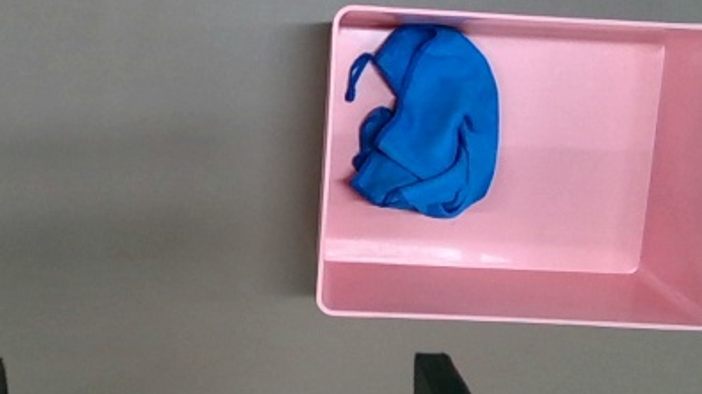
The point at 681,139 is 4 cm above the work surface.
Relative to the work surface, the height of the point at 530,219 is 0 cm.
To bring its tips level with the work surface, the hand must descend 47 cm.
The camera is 62 cm above the work surface.
